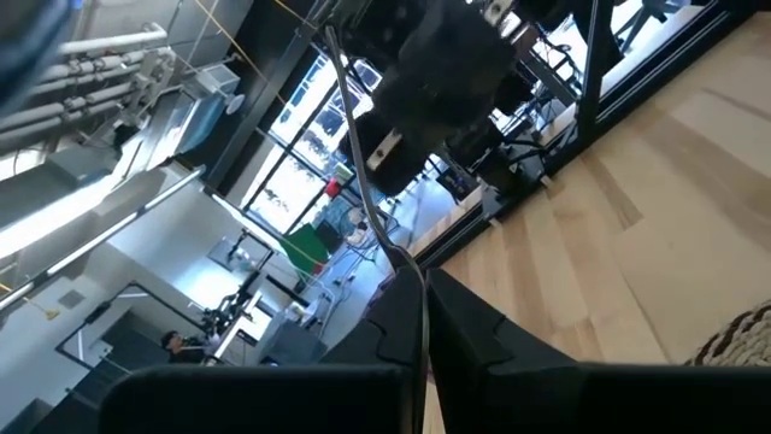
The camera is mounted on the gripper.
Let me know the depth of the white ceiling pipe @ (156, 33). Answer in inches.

146.8 inches

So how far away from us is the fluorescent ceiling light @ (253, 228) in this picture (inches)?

208.6 inches

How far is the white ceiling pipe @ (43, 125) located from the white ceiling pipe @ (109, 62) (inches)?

30.3 inches

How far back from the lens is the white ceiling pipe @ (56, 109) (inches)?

129.9 inches

